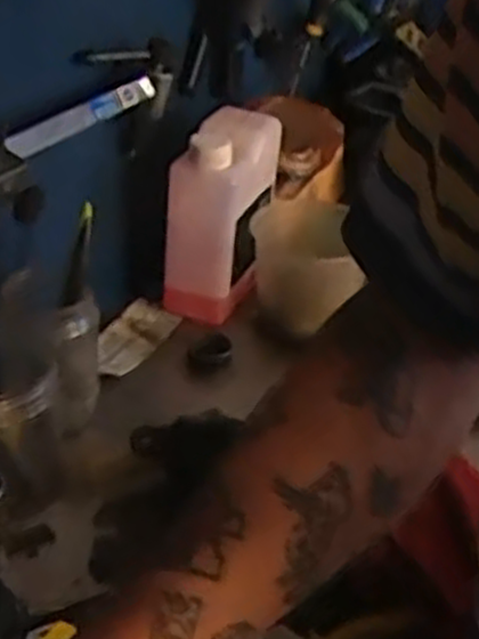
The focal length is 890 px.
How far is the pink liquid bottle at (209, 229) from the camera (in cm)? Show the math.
Edge pixels: (238, 108), (190, 318)
True size: about 20.4 cm
Size in the image = sqrt((238 - 190)^2 + (318 - 108)^2) = 215 px
Depth = focal length * true size / size in the image = 890 * 20.4 / 215 = 84.4 cm
